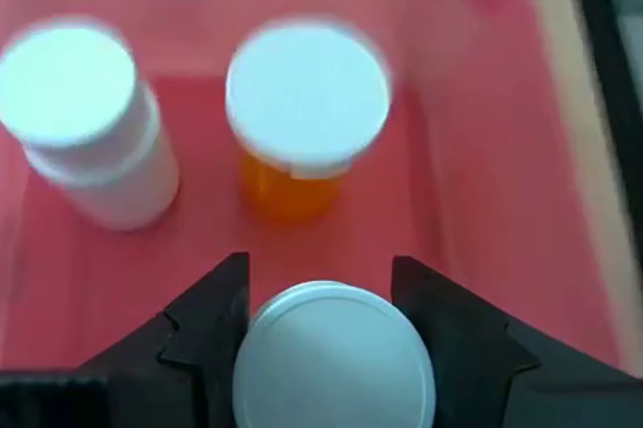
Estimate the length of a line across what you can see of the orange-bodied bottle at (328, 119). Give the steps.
True size: about 4.0 cm
Opposite edges: (228, 119), (385, 119)
Size in the image = 385 - 228 = 157 px
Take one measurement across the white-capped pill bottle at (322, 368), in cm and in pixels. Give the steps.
True size: about 3.4 cm
Opposite edges: (235, 368), (431, 368)
Size in the image = 431 - 235 = 196 px
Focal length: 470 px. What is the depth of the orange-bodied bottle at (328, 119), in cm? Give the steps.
Distance = focal length * true size / size in the image = 470 * 4.0 / 157 = 12.0 cm
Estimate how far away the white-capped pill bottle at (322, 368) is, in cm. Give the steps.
Distance = focal length * true size / size in the image = 470 * 3.4 / 196 = 8.2 cm
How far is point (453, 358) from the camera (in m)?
0.077
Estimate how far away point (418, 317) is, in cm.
9.0
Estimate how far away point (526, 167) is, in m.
0.153
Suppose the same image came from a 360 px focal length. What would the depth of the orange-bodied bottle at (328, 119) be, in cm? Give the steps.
Distance = focal length * true size / size in the image = 360 * 4.0 / 157 = 9.2 cm
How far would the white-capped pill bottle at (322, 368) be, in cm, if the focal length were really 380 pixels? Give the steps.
Distance = focal length * true size / size in the image = 380 * 3.4 / 196 = 6.6 cm
